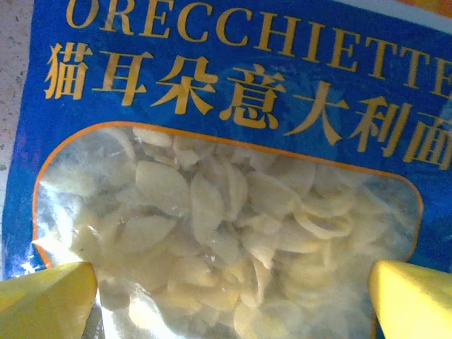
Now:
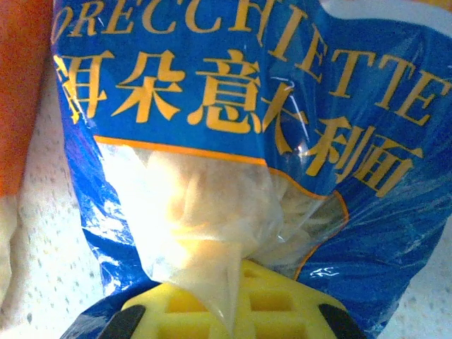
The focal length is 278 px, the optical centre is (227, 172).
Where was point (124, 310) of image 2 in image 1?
on the gripper
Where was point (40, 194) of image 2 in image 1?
out of view
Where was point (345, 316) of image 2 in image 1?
on the gripper
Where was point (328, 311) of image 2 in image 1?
on the gripper
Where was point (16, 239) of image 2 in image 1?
out of view
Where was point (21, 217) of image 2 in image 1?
out of view
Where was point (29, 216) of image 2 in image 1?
out of view
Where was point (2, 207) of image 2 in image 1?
out of view
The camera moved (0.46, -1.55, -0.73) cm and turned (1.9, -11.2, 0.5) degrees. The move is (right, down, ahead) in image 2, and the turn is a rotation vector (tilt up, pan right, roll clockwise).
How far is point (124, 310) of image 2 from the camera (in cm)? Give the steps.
Match in image 1: it moves with the camera, so can't triangulate
Depth by eye ≈ 6.1 cm
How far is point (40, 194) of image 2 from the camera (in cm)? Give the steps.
Match in image 1: out of view, so can't triangulate
Depth by eye ≈ 15.8 cm
